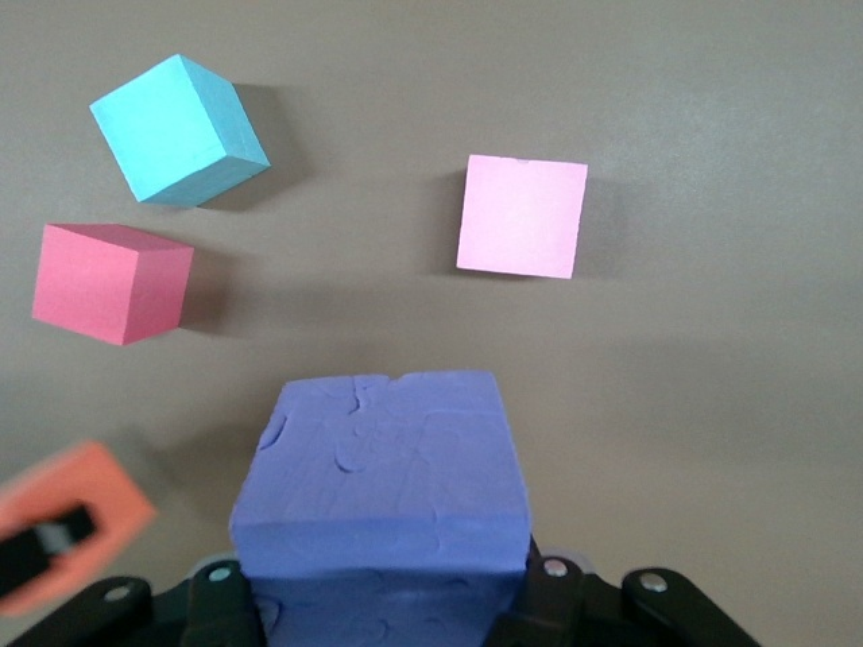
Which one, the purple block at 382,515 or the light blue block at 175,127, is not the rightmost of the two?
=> The light blue block
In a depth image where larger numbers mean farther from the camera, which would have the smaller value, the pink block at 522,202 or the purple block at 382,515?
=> The purple block
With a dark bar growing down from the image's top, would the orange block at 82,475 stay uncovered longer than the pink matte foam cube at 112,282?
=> Yes
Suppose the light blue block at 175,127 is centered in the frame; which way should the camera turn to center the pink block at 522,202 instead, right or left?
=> Right
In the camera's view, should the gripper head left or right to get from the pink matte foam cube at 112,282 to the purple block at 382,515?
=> Right
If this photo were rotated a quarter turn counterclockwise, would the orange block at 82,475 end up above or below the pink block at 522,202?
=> Below
